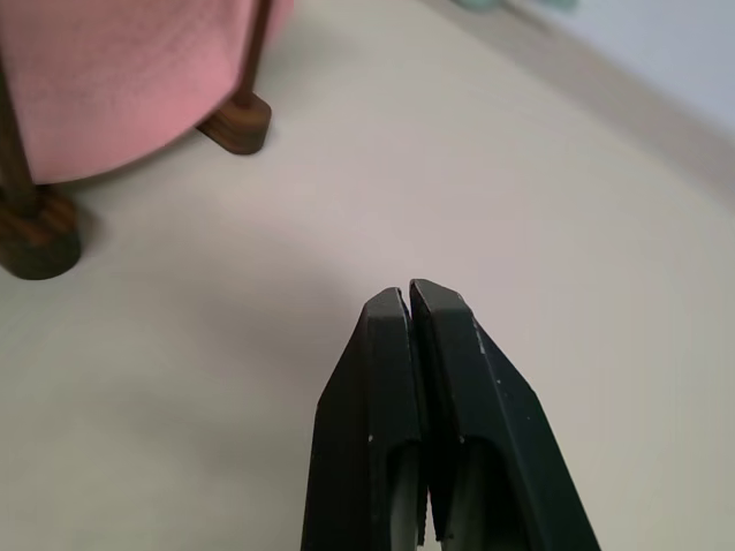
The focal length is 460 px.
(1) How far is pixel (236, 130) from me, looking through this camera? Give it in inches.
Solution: Maybe 7.5in.
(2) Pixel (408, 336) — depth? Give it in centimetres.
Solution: Roughly 7.4cm from the viewpoint.
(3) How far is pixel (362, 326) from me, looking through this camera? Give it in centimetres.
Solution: About 7.7cm.
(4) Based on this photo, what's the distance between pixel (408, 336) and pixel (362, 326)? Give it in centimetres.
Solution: They're about 0.8cm apart.
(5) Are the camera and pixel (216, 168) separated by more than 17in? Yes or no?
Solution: no
